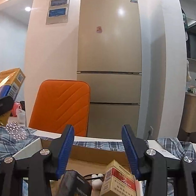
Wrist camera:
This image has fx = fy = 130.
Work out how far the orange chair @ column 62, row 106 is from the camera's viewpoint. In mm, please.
Depth: 624 mm.
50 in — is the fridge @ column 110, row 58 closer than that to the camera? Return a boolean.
true
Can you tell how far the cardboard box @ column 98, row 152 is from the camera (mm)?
Somewhere near 277 mm.
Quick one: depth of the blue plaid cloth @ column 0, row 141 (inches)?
Around 10.1 in.
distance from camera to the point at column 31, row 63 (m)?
It's roughly 1.573 m from the lens.
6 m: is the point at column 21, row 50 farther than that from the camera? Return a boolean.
false
